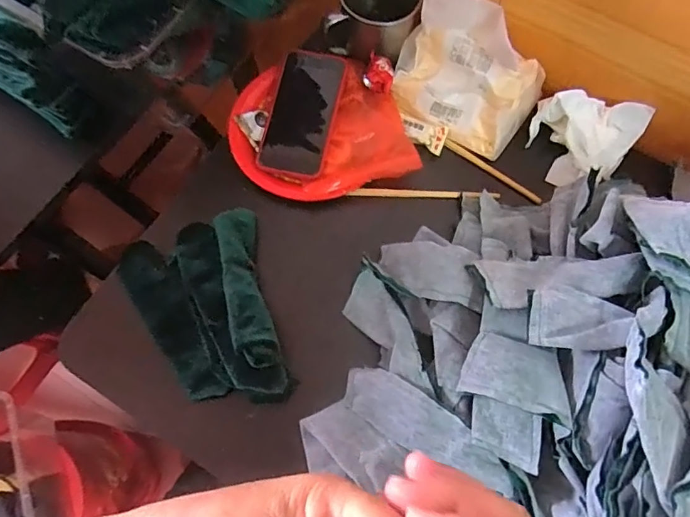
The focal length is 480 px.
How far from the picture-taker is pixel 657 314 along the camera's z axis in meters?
0.320

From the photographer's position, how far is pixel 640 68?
49.9cm

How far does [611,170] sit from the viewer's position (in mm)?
498

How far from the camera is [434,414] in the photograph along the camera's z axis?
38.4cm

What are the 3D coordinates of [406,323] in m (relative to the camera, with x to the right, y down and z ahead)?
(0.054, 0.057, 0.424)

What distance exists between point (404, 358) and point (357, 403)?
5.7 cm

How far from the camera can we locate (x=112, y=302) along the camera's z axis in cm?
45.7

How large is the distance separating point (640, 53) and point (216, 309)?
0.498 m

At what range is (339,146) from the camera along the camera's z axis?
1.612 feet

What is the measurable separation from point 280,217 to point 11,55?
0.271 meters

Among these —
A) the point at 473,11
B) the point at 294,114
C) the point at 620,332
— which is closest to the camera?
the point at 620,332

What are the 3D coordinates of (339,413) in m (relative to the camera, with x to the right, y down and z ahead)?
(-0.004, 0.133, 0.416)

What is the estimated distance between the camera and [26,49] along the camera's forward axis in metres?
0.421

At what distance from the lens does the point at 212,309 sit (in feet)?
1.396

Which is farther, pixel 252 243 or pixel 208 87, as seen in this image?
pixel 208 87

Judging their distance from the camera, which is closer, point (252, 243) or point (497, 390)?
point (497, 390)

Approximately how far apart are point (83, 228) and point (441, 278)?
400 mm

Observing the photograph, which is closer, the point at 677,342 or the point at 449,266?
the point at 677,342

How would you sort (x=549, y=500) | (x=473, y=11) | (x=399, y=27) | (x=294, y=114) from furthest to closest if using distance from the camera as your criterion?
(x=294, y=114), (x=399, y=27), (x=473, y=11), (x=549, y=500)

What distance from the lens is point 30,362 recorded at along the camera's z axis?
104.8 centimetres

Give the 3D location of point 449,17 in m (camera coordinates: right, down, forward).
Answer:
(0.100, -0.231, 0.460)

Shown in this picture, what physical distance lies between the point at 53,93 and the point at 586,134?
20.37 inches

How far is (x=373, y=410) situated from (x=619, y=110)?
1.257ft
